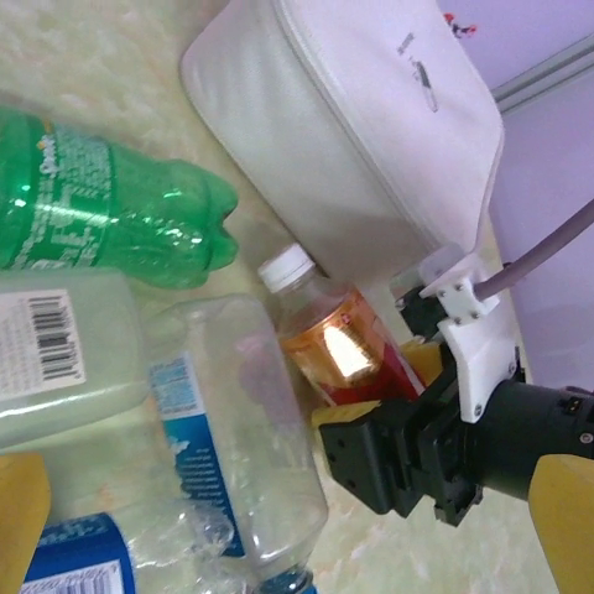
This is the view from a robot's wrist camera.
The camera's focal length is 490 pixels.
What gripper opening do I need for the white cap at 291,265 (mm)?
around 18 mm

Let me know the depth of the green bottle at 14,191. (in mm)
around 163 mm

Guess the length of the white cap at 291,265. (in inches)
around 1.2 in

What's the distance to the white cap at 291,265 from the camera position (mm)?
around 277 mm

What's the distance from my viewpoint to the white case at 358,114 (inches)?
around 10.8 in

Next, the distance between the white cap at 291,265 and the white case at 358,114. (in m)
around 0.094 m

